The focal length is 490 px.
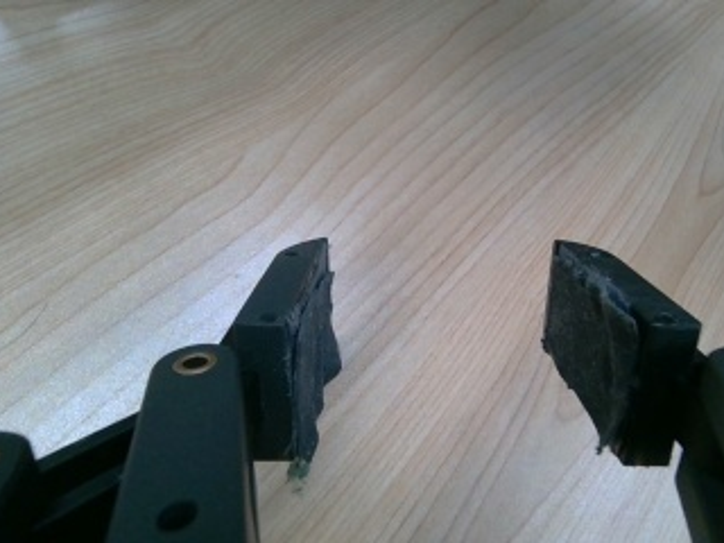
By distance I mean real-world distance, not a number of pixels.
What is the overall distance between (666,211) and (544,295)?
0.076 m

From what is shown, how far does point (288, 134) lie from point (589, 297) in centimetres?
11.8

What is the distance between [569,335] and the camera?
0.096 metres

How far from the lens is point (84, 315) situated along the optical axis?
5.17 inches

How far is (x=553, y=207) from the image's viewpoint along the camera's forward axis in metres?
0.180

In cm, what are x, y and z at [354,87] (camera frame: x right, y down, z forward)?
(-0.3, -6.9, 18.5)

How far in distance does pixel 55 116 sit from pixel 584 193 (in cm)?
18.4

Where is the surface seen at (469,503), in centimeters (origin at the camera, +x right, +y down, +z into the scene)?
(2.9, 6.2, 13.0)

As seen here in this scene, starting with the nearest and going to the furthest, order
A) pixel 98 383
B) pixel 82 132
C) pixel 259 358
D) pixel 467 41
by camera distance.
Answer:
pixel 259 358, pixel 98 383, pixel 82 132, pixel 467 41

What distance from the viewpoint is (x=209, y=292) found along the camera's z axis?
140 millimetres

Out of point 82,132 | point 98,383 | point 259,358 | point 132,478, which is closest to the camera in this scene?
point 132,478

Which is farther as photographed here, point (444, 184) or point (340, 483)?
point (444, 184)

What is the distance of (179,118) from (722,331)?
205mm

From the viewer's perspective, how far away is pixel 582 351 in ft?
0.297

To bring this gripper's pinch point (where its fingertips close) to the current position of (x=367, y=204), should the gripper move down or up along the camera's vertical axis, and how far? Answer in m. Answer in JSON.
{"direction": "up", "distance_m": 0.029}

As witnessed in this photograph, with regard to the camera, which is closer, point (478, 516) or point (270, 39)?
point (478, 516)

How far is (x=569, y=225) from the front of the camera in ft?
0.583

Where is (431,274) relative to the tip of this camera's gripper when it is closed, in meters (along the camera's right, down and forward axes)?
(0.005, -0.005, 0.045)

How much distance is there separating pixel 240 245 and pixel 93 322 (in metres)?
0.043

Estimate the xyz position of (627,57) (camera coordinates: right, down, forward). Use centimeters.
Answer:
(13.0, -10.5, 23.1)

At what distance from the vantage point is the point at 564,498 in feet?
0.443

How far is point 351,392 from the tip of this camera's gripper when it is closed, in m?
0.042

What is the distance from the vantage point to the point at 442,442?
0.135 meters

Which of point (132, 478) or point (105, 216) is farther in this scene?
point (105, 216)

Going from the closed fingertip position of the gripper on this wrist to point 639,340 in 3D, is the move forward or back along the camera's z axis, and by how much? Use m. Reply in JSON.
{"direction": "back", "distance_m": 0.039}

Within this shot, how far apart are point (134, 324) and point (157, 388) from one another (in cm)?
7.4

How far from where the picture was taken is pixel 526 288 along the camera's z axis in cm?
16.2
